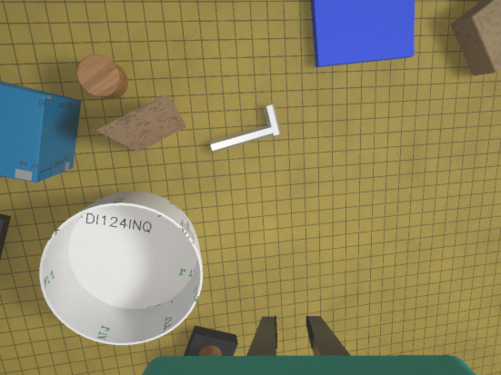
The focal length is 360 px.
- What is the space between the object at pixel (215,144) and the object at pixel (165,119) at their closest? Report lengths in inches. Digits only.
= 0.9
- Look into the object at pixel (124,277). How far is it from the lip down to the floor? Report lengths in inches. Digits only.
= 1.9
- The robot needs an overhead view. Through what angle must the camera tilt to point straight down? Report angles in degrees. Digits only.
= 13
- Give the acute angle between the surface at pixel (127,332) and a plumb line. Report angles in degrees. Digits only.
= 2
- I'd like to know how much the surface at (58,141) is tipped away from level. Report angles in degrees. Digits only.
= 90
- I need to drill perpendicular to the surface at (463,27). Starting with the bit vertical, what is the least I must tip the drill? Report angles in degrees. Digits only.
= 90
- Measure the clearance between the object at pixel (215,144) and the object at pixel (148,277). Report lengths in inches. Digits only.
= 2.2
